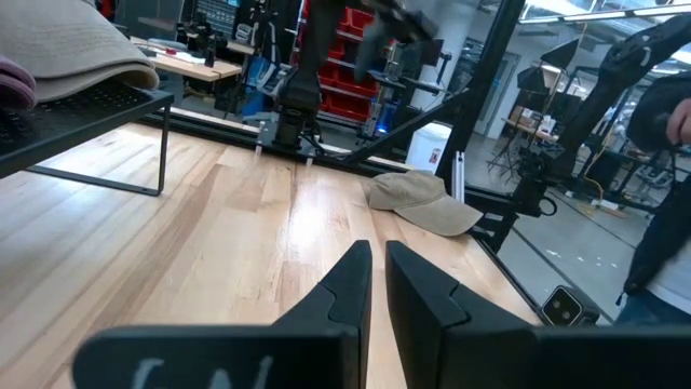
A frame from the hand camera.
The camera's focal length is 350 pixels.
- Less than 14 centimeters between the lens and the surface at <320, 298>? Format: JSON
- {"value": true}
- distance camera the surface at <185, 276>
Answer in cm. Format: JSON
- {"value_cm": 34.2}
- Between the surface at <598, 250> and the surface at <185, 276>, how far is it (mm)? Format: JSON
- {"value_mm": 4338}
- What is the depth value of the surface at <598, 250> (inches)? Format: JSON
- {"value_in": 143.0}
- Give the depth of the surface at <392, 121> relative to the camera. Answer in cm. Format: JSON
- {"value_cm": 465.7}
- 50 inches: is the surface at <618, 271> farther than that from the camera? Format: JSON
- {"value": true}
